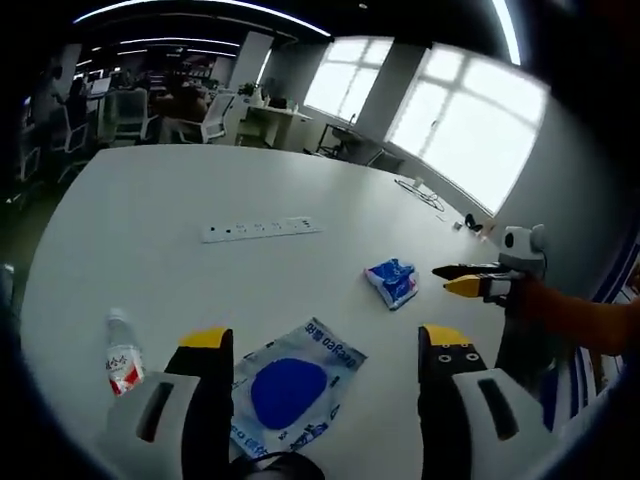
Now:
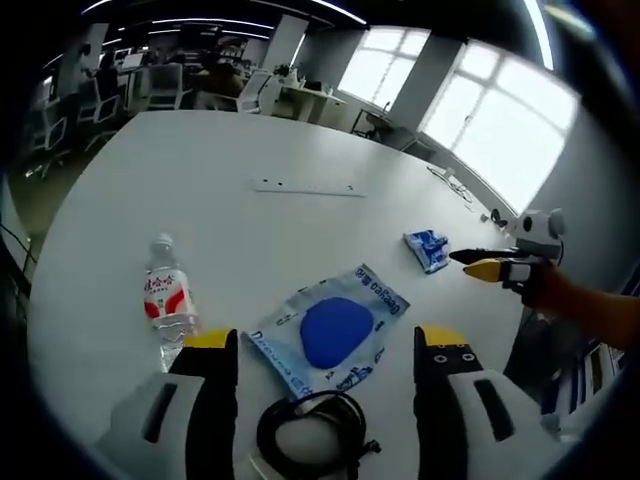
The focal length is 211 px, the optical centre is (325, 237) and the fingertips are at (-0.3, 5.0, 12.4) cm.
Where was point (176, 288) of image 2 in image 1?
[130, 367]
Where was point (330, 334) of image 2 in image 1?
[281, 396]
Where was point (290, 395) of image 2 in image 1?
[245, 455]
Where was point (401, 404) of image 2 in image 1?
[363, 453]
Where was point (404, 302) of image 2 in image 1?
[360, 355]
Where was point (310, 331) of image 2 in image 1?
[260, 395]
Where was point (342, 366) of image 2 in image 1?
[295, 425]
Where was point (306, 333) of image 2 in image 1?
[257, 397]
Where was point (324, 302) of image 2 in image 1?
[273, 365]
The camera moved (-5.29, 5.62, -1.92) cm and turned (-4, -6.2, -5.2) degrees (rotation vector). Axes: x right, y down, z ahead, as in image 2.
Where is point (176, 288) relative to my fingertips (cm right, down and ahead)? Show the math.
Same point in image 1: (130, 367)
Lens distortion: too large to triangulate
Depth by eye ~ 15.4 cm
Right of the camera ~ -13.7 cm
Down from the camera ~ 4.7 cm
Offset = (right, down, depth) - fingertips = (-13.7, 4.7, 15.4) - (-0.3, 5.0, 12.4) = (-13.4, -0.3, 3.0) cm
Between the fingers? no
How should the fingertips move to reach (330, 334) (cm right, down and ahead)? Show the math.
Same point in image 1: (281, 396)
Lens distortion: too large to triangulate
Depth by eye ~ 22.8 cm
Right of the camera ~ 0.5 cm
Down from the camera ~ 11.3 cm
Offset = (right, down, depth) - fingertips = (0.5, 11.3, 22.8) - (-0.3, 5.0, 12.4) = (0.8, 6.3, 10.4) cm
Between the fingers? no
